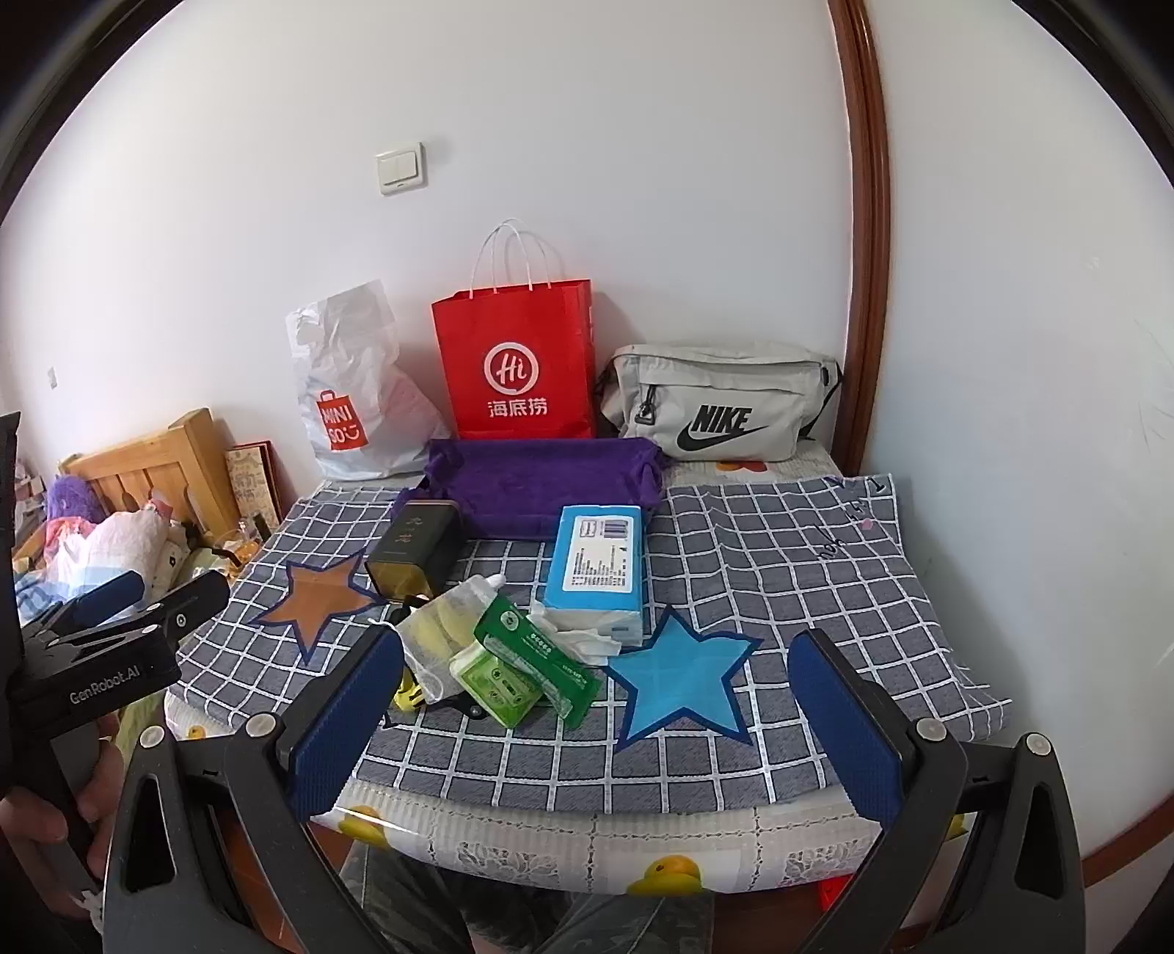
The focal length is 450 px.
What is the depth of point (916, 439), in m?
0.59
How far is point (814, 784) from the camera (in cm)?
27.4
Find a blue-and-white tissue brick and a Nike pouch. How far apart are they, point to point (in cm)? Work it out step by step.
Blue-and-white tissue brick: at (596, 571), depth ≈ 42.5 cm
Nike pouch: at (706, 402), depth ≈ 65.1 cm
Gap across the image ≈ 26.9 cm
Depth gap = 65.1 − 42.5 = 22.6 cm
Total distance = √(gap across the image² + depth gap²) = √(26.9² + 22.6²) = 35.1 cm
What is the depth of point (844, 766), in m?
0.07
